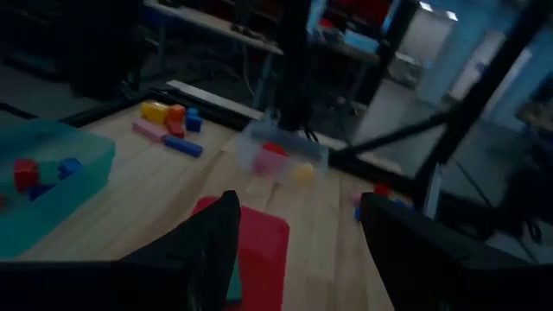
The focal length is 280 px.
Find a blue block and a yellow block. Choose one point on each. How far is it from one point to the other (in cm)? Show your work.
Blue block: at (187, 147), depth: about 56.5 cm
Yellow block: at (154, 111), depth: about 63.3 cm
Offset in the image plane: about 12.9 cm
Depth offset = 63.3 - 56.5 = 6.8 cm
Straight-line distance = sqrt(offset in the image plane^2 + depth offset^2) = sqrt(12.9^2 + 6.8^2) = 14.6 cm
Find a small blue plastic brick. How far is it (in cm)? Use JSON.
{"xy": [193, 120], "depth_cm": 64.4}
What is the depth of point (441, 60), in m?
4.555
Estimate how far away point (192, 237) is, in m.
0.068
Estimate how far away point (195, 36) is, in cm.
376.7
